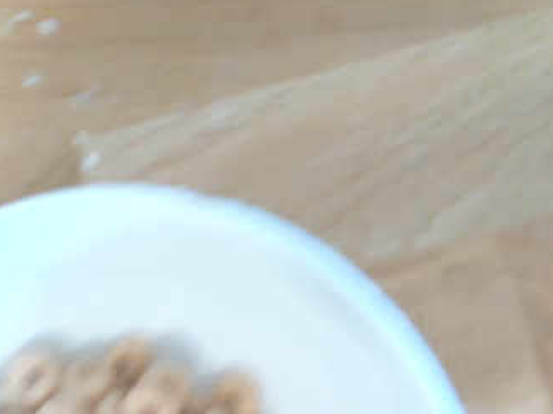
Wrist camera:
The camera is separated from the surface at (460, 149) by 10.1 inches.
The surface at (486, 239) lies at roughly 10.0 inches from the camera.
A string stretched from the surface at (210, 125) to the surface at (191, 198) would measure 0.8 inches.
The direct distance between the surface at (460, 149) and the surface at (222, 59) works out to 2.6 inches.
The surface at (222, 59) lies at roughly 10.5 inches from the camera.
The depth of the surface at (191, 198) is 10.3 inches.
